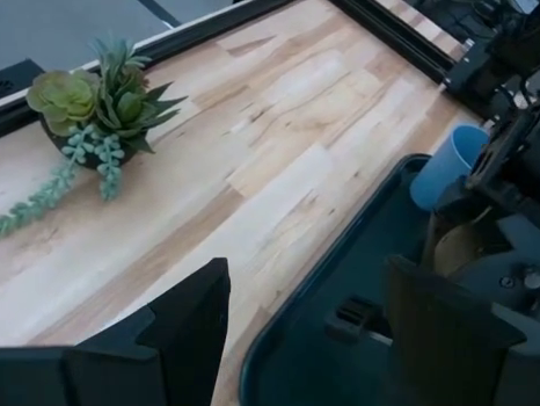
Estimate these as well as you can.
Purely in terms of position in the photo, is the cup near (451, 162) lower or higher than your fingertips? higher
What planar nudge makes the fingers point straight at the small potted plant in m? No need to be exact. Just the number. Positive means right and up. (-0.17, 0.02)
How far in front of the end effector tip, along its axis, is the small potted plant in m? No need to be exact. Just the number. 0.26
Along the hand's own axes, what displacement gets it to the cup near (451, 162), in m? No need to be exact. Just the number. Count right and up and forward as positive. (0.20, -0.05, 0.34)
